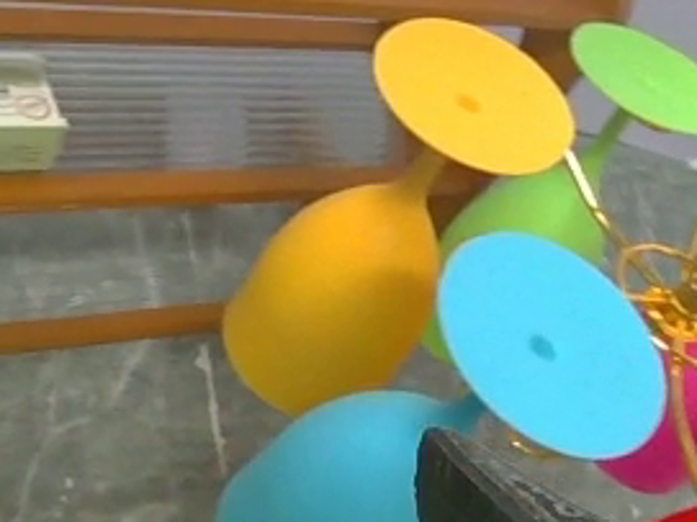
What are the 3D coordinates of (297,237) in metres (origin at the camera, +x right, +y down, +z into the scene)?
(-0.022, -0.009, 0.425)

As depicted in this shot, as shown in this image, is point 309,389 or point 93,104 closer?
point 309,389

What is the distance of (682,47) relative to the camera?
0.986 metres

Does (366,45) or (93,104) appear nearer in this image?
(93,104)

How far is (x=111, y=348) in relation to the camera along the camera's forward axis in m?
0.646

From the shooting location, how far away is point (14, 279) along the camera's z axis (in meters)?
0.642

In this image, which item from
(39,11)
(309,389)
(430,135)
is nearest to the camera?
(430,135)

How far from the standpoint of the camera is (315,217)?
42.3cm

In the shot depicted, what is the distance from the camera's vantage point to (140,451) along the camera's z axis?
1.998ft

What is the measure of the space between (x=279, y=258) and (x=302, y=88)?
284 millimetres

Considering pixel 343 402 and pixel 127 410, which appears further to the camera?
pixel 127 410

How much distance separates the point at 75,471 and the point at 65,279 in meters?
0.142

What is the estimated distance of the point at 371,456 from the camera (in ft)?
1.145

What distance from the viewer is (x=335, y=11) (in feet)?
1.510

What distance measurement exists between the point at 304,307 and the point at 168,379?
25.8cm

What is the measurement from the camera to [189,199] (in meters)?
0.537

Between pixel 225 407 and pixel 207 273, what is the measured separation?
109 millimetres

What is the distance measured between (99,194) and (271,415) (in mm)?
228

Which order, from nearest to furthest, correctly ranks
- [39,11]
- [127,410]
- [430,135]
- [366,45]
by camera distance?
1. [430,135]
2. [39,11]
3. [127,410]
4. [366,45]

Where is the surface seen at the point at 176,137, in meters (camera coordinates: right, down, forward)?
(-0.101, -0.072, 0.587)

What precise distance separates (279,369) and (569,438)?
0.596 feet

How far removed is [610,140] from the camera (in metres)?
0.477

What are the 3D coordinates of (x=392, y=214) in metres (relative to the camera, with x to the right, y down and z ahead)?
(0.016, -0.018, 0.413)
